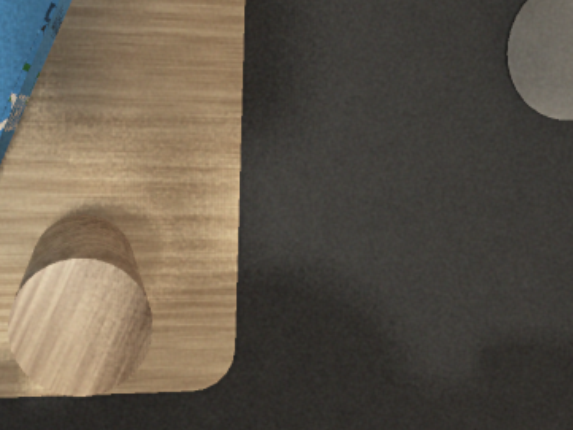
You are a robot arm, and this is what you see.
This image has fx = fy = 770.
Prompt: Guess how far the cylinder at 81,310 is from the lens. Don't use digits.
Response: Four inches.

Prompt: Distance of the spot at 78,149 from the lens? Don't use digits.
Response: Six inches.

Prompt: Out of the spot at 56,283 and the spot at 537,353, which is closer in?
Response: The spot at 56,283.

